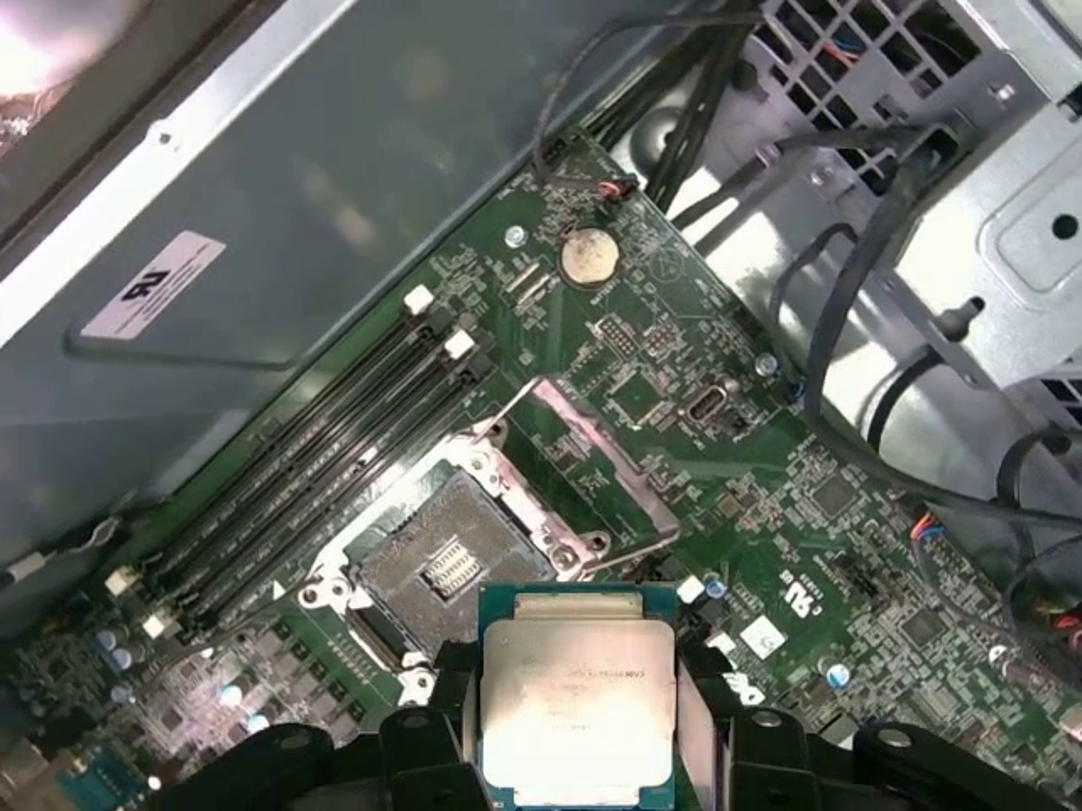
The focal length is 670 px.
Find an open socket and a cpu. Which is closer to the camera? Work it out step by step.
Open socket: pixel (445, 566), depth ≈ 24.8 cm
Cpu: pixel (579, 696), depth ≈ 14.3 cm
Depths: 14.3 < 24.8
Closer to the camera: cpu
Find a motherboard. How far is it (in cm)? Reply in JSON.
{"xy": [810, 556], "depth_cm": 24.5}
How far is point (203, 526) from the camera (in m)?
0.252
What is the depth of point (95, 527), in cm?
23.4
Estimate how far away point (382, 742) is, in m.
0.101
